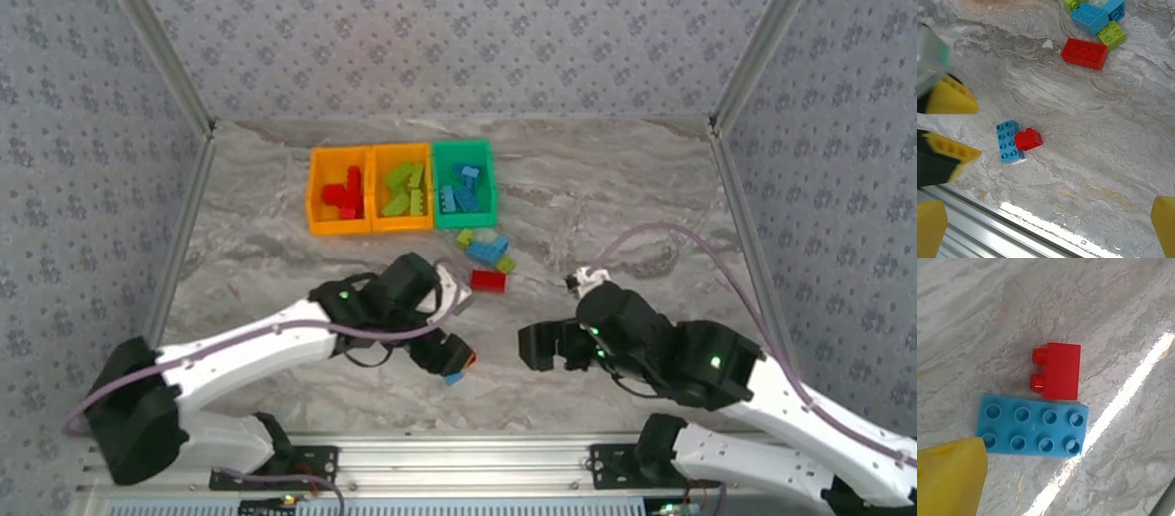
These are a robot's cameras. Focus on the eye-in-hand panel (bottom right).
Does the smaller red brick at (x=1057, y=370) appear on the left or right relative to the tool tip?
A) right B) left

B

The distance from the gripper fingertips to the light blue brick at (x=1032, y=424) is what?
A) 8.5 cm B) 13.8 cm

A

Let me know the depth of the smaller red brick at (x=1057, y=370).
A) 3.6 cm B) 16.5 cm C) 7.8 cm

B

